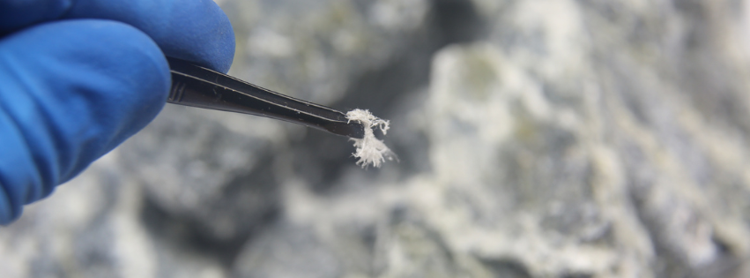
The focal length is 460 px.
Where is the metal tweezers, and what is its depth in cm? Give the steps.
Pixel: (251, 100)
Edge pixels: (172, 78), (364, 131)
Apparent span = sqrt((364 - 172)^2 + (131 - 78)^2) = 199 px
True span ≈ 3.9 cm
Distance from the camera = focal length * true span / apparent span = 460 * 3.9 / 199 = 9.0 cm
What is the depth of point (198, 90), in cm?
8.8
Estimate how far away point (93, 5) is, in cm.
8.8
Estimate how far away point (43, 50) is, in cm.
7.9
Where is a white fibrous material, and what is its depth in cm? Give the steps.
Pixel: (369, 140)
Edge pixels: (361, 109), (377, 166)
Apparent span = sqrt((377 - 361)^2 + (166 - 109)^2) = 59 px
True span ≈ 1.4 cm
Distance from the camera = focal length * true span / apparent span = 460 * 1.4 / 59 = 10.9 cm
